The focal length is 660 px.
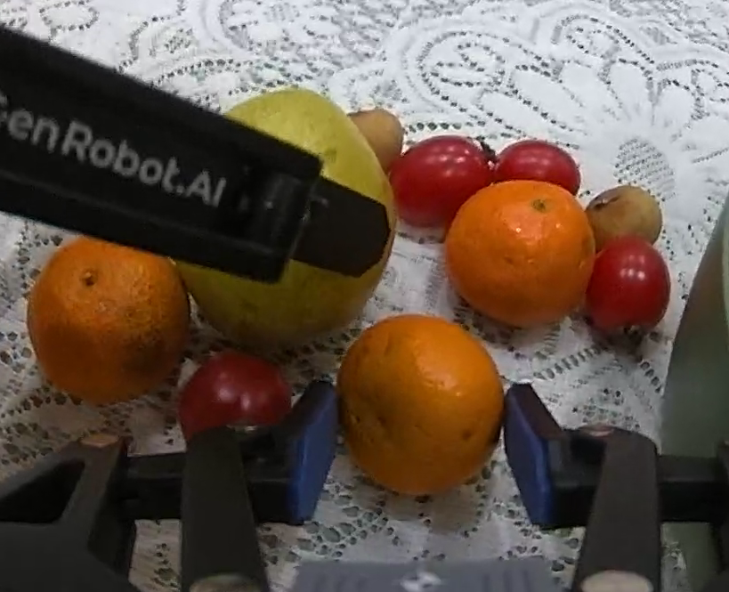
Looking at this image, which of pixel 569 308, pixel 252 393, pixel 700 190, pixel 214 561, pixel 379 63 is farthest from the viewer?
pixel 379 63

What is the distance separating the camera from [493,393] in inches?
5.85

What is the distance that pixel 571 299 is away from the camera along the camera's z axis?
19.2 cm

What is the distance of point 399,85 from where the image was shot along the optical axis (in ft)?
0.88

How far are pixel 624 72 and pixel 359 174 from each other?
191 mm

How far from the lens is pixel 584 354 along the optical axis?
206 millimetres

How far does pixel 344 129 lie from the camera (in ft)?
0.55

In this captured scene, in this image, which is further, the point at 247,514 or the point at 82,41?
the point at 82,41

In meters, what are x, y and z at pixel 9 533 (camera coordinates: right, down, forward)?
(-0.039, 0.026, 0.062)

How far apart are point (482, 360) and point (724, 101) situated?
23.3cm

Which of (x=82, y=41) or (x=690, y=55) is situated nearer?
(x=82, y=41)

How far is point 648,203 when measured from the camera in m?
0.21

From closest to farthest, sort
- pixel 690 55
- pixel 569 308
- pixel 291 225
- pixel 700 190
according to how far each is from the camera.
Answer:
pixel 291 225
pixel 569 308
pixel 700 190
pixel 690 55

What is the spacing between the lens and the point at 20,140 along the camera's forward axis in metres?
0.06

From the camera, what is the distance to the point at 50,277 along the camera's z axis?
169mm

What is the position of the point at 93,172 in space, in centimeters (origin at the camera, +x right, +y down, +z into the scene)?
(-3.1, -1.4, 7.1)

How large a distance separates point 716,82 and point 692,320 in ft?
0.72

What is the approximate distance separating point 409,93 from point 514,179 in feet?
0.24

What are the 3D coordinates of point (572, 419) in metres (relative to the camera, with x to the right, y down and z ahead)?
(0.062, 0.038, 0.193)

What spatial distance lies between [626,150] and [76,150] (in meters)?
0.24

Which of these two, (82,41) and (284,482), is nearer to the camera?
(284,482)

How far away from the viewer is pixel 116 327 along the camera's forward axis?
6.38 inches

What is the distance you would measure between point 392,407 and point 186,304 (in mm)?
66
